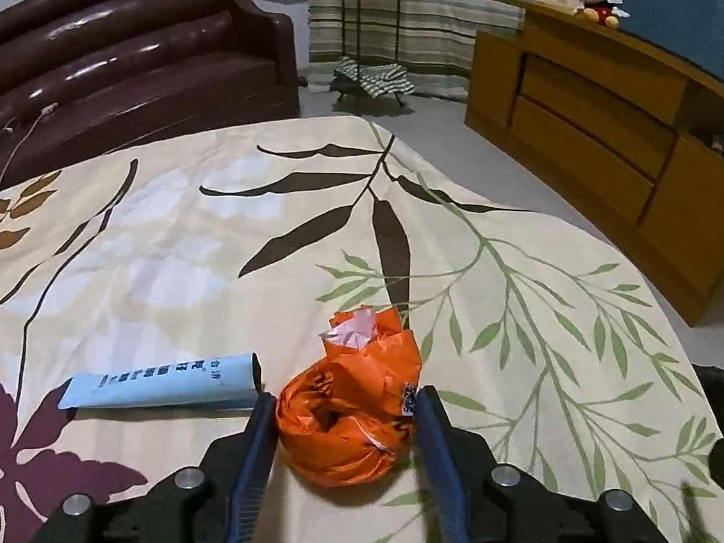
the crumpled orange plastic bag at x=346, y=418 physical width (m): 0.037
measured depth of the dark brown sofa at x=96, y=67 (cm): 129.1
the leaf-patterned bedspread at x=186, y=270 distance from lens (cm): 18.7
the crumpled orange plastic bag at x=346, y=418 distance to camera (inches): 4.2
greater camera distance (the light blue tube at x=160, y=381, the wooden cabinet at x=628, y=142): wooden cabinet
